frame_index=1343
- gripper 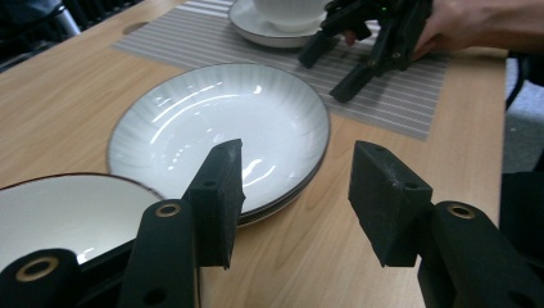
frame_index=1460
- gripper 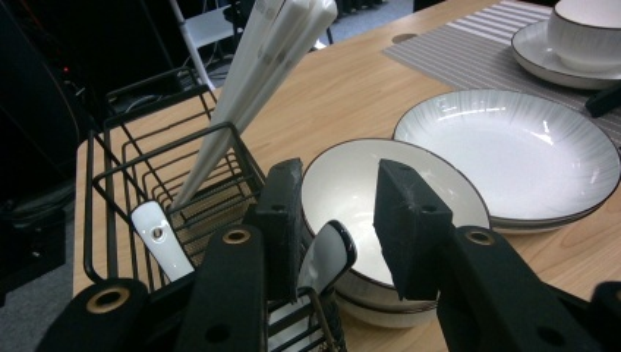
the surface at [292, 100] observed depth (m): 0.467
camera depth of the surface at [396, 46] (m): 0.542
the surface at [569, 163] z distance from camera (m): 0.285
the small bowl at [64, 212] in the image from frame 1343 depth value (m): 0.138
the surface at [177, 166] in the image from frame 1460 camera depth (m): 0.395
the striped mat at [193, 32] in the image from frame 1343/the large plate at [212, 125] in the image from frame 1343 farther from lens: striped mat
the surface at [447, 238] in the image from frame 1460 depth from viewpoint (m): 0.074
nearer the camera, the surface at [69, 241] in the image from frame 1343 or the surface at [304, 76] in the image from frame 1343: surface at [69, 241] in the image from frame 1343
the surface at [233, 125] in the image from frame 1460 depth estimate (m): 0.175
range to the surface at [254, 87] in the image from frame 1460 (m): 0.150
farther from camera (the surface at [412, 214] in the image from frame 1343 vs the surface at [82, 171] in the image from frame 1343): surface at [82, 171] in the image from frame 1343
